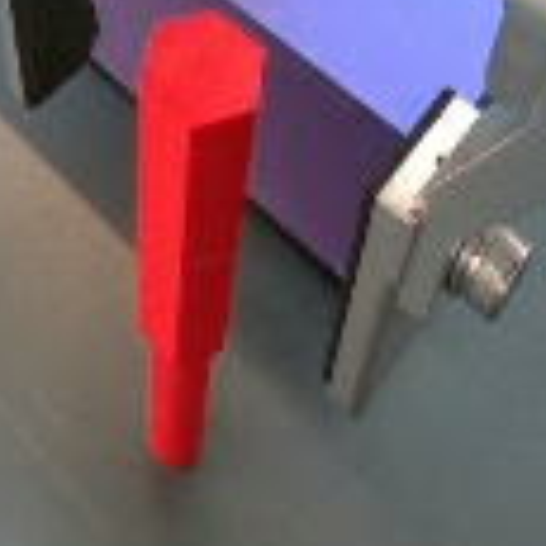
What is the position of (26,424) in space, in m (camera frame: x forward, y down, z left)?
(0.200, 0.032, 0.069)

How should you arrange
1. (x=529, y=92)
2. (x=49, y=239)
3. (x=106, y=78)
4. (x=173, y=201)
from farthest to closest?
(x=106, y=78), (x=49, y=239), (x=173, y=201), (x=529, y=92)

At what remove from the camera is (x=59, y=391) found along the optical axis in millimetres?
206

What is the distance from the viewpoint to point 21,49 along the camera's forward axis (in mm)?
159

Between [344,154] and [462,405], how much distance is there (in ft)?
0.218

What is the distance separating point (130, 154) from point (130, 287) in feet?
0.140

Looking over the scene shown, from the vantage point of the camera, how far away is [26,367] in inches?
8.20

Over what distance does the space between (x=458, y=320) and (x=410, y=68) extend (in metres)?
0.065

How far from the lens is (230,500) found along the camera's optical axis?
0.199m

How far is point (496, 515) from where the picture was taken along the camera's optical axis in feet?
0.693

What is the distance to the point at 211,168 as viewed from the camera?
129 mm

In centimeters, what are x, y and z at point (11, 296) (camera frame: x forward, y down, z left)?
(21.9, 0.5, 8.0)

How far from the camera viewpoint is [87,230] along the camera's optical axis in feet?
0.772

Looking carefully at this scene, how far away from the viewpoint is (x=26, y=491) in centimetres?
19.0

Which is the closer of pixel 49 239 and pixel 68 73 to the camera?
pixel 68 73

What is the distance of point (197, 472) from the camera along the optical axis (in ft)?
0.662

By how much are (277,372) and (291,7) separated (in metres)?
0.078

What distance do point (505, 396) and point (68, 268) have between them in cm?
13.5

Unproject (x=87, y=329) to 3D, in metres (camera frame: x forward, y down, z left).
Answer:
(0.217, 0.013, 0.056)

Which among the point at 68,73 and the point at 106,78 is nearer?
the point at 68,73

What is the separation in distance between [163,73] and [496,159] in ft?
0.175

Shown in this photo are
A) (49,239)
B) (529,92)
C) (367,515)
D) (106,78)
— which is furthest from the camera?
(106,78)
